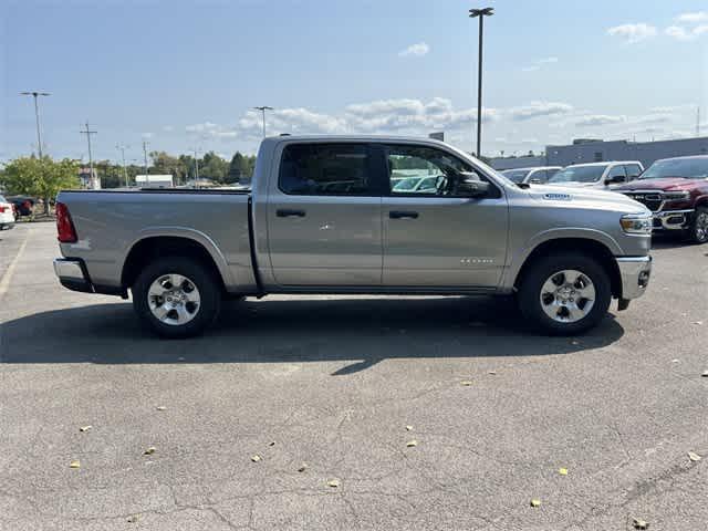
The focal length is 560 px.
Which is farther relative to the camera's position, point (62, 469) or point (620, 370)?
point (620, 370)

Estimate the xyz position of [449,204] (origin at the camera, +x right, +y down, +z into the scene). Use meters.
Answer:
(0.94, -0.60, 5.48)

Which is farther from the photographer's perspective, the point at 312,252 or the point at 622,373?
the point at 312,252

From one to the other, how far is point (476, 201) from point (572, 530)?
3402 mm

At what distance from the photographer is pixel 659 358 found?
16.4 feet

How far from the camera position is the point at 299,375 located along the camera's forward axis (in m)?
4.70

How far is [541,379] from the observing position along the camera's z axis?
452 cm

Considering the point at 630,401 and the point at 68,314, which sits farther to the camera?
the point at 68,314

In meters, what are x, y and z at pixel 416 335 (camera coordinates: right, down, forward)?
(0.65, 0.73, 5.80)

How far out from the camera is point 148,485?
307 centimetres

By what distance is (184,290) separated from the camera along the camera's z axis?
5695mm

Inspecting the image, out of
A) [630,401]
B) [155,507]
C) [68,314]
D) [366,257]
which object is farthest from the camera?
[68,314]

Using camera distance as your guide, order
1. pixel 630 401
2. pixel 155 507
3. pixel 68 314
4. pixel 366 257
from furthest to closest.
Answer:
pixel 68 314, pixel 366 257, pixel 630 401, pixel 155 507

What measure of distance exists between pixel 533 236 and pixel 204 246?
3259mm

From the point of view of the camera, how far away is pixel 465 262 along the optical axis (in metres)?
5.55

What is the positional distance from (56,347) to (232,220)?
7.20 ft

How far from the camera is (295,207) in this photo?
17.9ft

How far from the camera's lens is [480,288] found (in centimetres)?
567

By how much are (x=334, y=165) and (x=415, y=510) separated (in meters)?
3.59

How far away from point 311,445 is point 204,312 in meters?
2.59

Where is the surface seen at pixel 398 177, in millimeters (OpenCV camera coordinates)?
(448, -880, 5582)

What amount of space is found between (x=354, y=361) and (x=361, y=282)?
93 cm

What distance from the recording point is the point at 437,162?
5617mm
